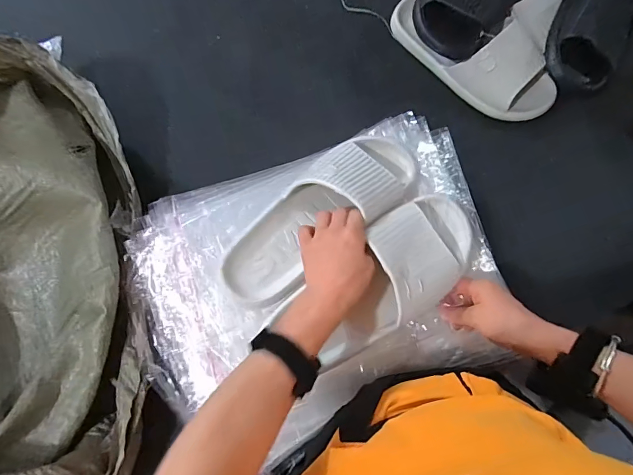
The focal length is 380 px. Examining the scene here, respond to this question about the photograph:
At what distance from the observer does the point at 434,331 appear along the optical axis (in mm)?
480

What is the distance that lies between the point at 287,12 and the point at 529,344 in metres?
0.598

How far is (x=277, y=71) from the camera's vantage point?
615 millimetres

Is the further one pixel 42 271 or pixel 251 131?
pixel 251 131

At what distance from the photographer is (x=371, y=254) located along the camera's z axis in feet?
1.322

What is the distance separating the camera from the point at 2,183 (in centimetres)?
45.0

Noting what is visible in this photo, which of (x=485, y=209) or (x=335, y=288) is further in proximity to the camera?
(x=485, y=209)

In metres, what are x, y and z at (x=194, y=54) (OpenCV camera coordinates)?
(-0.190, -0.285, 0.602)

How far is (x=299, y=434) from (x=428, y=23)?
56.4 centimetres

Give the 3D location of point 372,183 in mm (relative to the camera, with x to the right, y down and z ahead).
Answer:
(68, -65, 461)

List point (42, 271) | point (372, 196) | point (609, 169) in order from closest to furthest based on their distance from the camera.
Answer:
point (372, 196) < point (42, 271) < point (609, 169)

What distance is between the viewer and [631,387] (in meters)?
0.321

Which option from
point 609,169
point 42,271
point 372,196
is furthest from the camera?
point 609,169

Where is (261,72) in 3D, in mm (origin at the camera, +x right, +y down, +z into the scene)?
(-88, -262, 613)

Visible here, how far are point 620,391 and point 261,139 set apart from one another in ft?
1.723

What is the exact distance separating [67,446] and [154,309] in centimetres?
16.8

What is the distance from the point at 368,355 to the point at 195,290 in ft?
0.757

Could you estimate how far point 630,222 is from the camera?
61.0cm

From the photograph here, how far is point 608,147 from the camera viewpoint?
573 millimetres

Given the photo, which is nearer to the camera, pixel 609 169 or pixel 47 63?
pixel 47 63

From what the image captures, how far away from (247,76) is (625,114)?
56.3 cm

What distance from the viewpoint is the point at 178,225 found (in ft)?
1.610

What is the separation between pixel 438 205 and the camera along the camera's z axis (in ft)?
1.549
